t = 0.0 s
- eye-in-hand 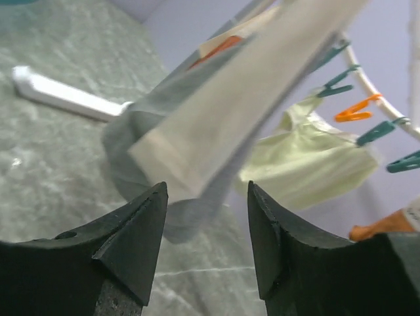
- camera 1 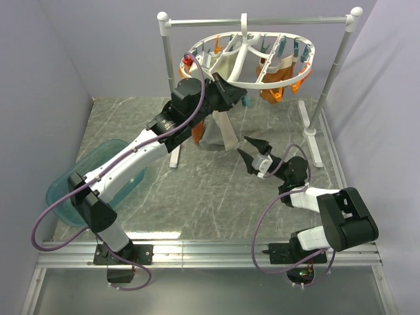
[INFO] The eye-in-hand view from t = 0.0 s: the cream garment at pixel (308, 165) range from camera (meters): 0.447
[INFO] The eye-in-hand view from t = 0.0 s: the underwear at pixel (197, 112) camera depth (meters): 0.182
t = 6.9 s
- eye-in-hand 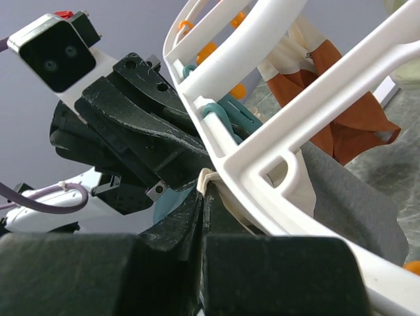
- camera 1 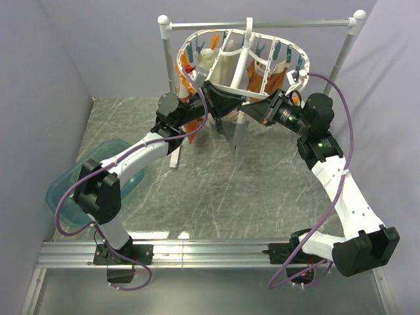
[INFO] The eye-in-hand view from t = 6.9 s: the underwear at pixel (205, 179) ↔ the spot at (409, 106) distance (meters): 0.538
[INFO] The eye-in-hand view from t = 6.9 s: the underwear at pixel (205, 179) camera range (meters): 0.133
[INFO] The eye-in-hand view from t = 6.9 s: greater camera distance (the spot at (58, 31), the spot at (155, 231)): spot at (58, 31)
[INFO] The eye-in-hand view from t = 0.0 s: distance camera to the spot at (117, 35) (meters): 0.639
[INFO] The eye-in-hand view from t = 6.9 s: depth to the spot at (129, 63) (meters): 0.193
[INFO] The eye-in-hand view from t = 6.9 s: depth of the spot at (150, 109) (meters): 0.184
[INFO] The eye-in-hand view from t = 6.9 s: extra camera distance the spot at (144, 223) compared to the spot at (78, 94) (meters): 0.723
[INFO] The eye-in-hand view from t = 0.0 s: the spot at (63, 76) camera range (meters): 0.413
